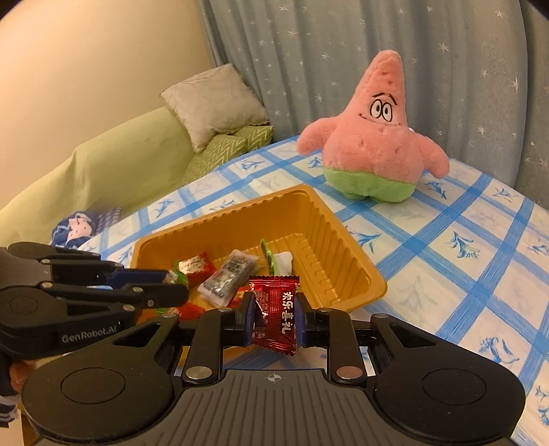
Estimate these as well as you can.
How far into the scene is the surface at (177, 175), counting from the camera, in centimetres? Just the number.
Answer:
127.5
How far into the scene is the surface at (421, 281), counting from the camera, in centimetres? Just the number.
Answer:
27.5
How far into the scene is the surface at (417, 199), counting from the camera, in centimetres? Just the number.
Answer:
39.3
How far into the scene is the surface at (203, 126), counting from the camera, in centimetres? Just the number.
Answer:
109.8
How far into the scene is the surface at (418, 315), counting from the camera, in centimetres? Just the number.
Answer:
24.5
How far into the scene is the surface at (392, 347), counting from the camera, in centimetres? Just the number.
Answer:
6.6
